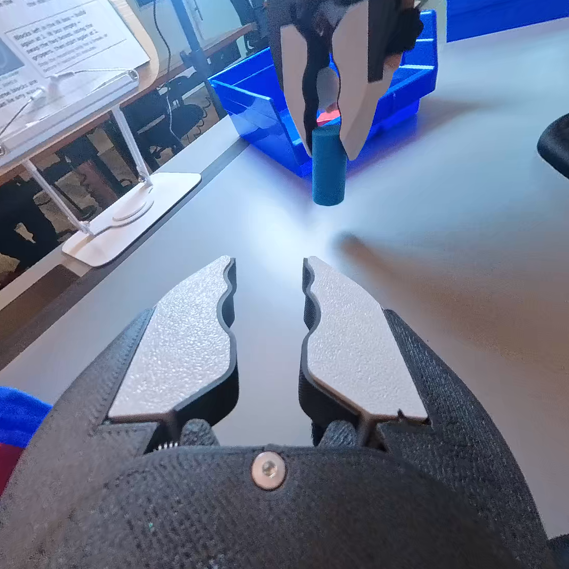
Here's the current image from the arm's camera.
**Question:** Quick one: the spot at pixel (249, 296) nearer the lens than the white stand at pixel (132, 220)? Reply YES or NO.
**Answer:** YES

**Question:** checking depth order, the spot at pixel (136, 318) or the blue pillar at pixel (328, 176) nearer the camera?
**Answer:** The spot at pixel (136, 318)

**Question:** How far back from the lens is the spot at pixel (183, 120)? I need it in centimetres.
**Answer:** 198.7 centimetres

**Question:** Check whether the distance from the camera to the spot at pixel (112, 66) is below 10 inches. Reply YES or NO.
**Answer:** NO

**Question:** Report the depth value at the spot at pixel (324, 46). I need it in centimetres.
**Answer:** 20.9 centimetres

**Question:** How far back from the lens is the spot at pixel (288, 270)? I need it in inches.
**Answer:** 10.6 inches

